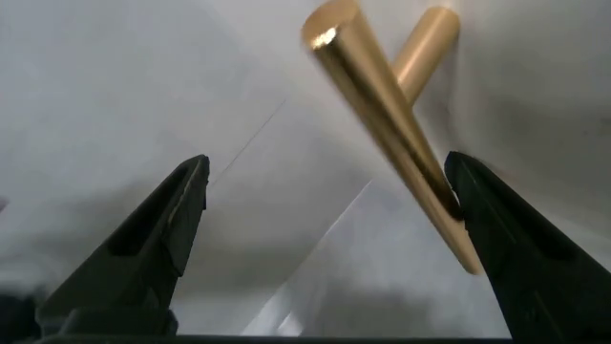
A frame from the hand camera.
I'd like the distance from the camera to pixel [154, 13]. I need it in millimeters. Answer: 406 mm
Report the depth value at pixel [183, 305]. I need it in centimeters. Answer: 71.7 cm
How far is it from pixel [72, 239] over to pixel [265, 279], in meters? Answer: 0.451 m
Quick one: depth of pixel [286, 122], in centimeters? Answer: 57.9 cm
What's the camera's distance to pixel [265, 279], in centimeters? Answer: 82.0 cm
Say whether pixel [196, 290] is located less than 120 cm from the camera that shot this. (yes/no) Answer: Yes
